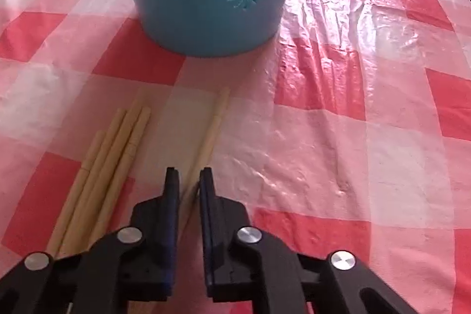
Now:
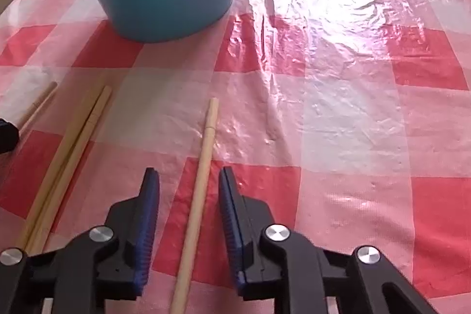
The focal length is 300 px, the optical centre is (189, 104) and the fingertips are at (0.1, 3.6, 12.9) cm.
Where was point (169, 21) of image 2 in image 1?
[224, 37]
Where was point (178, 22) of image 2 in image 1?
[233, 40]
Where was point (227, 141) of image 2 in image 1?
[298, 190]
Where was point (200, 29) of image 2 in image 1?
[250, 50]
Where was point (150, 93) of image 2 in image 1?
[201, 123]
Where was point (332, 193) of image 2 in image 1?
[395, 247]
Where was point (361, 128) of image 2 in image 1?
[417, 181]
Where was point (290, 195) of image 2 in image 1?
[363, 251]
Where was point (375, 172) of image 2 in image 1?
[428, 225]
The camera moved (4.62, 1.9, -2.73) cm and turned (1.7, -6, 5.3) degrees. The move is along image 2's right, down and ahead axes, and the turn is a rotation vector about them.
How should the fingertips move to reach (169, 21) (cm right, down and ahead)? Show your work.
Match in image 1: (224, 37)
Lens distortion: small
With the camera's turn undone = (224, 37) rotated by (-1.7, 6, -5.3) degrees = (250, 41)
Shift in x = 250 - 169 = 81 px
Pixels from centre = 250 - 189 = 61 px
Depth = (focal length * move right - pixels from centre * move ahead) / shift = (300 * 4.62 - 61 * (-2.73)) / 81 = (1386 - (-166.53)) / 81 = 1552.53 / 81 = 19.2 cm
Right of the camera ~ -1.4 cm
Down from the camera ~ -5.5 cm
From the fingertips = (right, down, depth) - fingertips = (-1.4, -5.5, 19.2) - (0.1, 3.6, 12.9) = (-1.5, -9.1, 6.3) cm
If I closed now, would that point be between the fingertips? no
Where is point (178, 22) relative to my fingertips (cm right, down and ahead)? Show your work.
Match in image 1: (233, 40)
Lens distortion: small
With the camera's turn undone = (233, 40) rotated by (-1.7, 6, -5.3) degrees = (259, 43)
Shift in x = 259 - 178 = 81 px
Pixels from centre = 259 - 189 = 70 px
Depth = (focal length * move right - pixels from centre * move ahead) / shift = (300 * 4.62 - 70 * (-2.73)) / 81 = (1386 - (-191.1)) / 81 = 1577.1 / 81 = 19.5 cm
Right of the camera ~ -0.8 cm
Down from the camera ~ -5.5 cm
From the fingertips = (right, down, depth) - fingertips = (-0.8, -5.5, 19.5) - (0.1, 3.6, 12.9) = (-0.9, -9.1, 6.6) cm
If I closed now, would that point be between the fingertips? no
